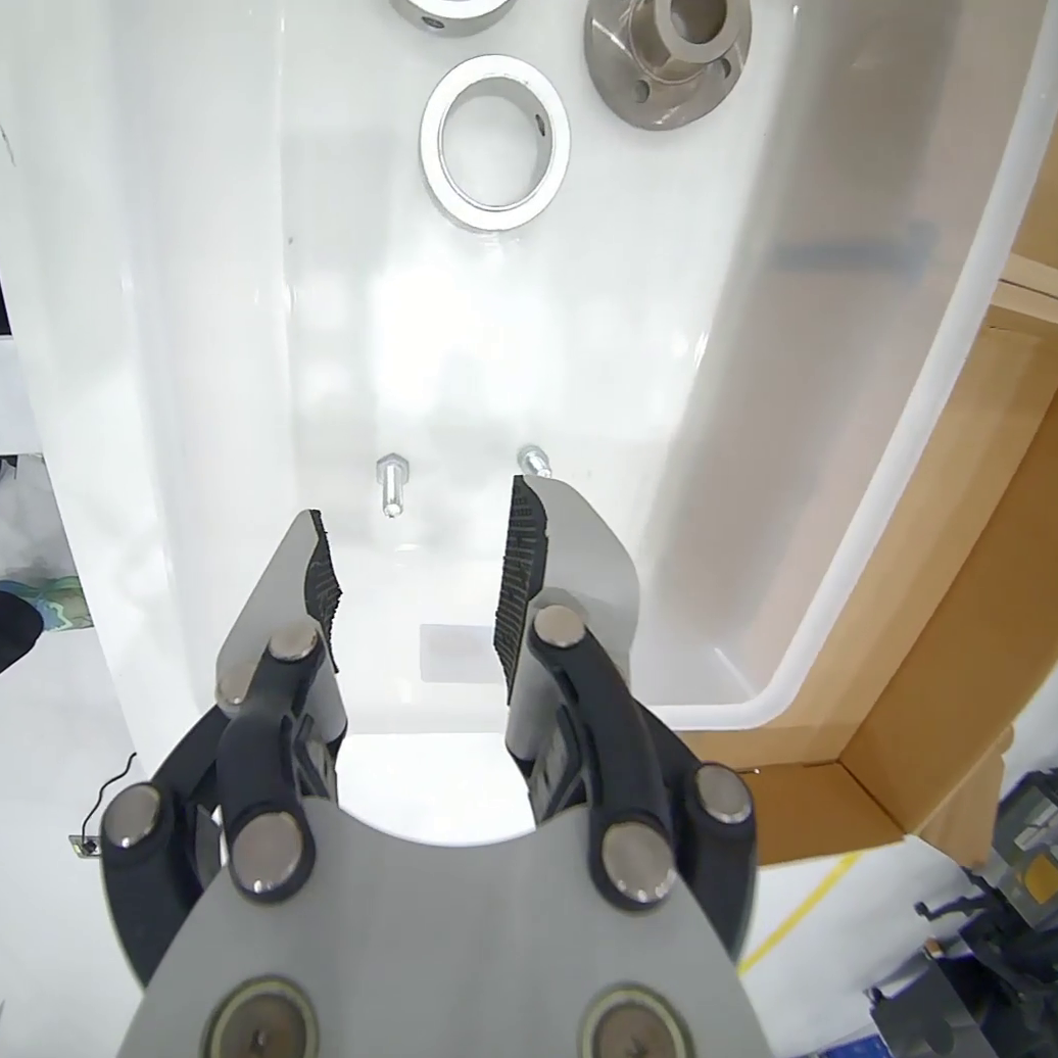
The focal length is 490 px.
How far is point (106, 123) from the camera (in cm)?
15.2
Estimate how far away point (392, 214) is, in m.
0.172
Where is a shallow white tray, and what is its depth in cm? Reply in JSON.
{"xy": [859, 490], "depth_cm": 13.5}
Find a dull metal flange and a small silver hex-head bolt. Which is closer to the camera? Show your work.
Dull metal flange: pixel (669, 62), depth ≈ 14.2 cm
Small silver hex-head bolt: pixel (389, 481), depth ≈ 21.3 cm
Compare the depths: 14.2 < 21.3
Answer: dull metal flange
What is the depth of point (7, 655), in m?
0.763
